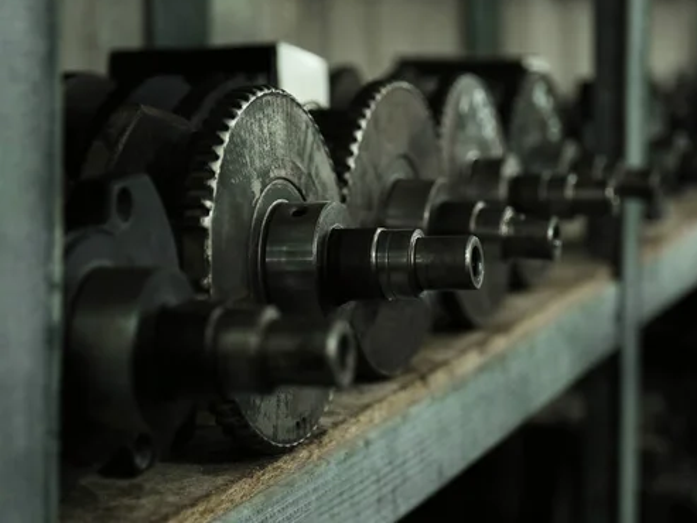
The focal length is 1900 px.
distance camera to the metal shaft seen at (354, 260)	49.3 inches
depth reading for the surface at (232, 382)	42.0 inches
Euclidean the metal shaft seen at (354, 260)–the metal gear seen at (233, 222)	3.3 inches
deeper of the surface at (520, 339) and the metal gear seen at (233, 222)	the surface at (520, 339)
